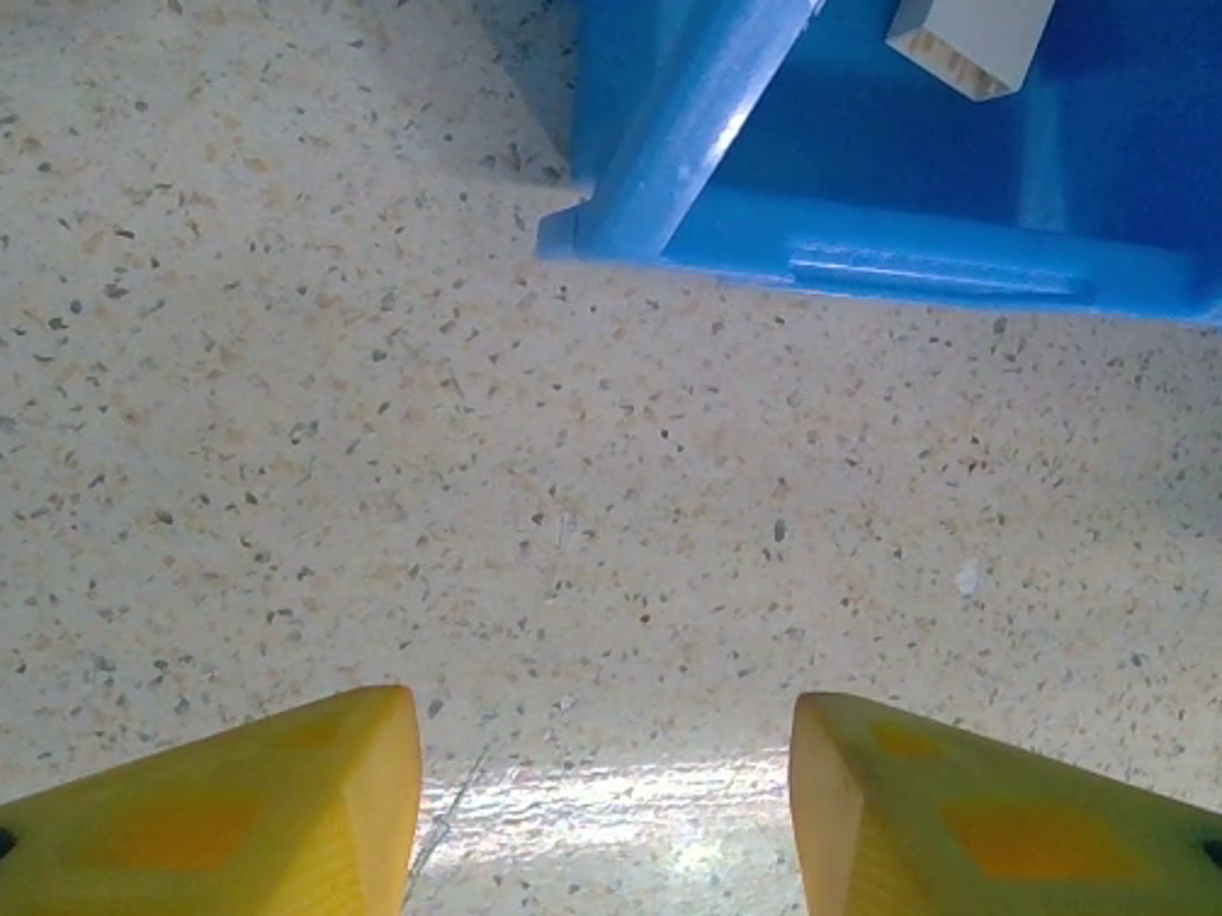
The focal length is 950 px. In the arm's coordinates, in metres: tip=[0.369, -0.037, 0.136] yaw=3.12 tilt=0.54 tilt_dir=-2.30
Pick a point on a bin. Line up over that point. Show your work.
Bin: at (1169, 171)
Spot straight below the gripper: (404, 512)
Error right in the image ≈ 0.160 m
Error up in the image ≈ 0.075 m
Image right, in the arm's axes = (cos(yaw), sin(yaw)) = (cos(3.12), sin(3.12)) = (-1.000, 0.022)
Image up, in the arm's axes = (-sin(yaw), cos(yaw)) = (-0.022, -1.000)
Move = error right × image right + error up × image up = 0.160 × (-1.000, 0.022) + 0.075 × (-0.022, -1.000) = (-0.162, -0.071) m
Goal = tip + move = (0.369, -0.037) + (-0.162, -0.071) = (0.207, -0.108) m
Length of the move = √((-0.162)² + (-0.071)²) = 0.177 m
Lined up before the move (within 0.02 m)? 0.177 ≥ 0.02, so no
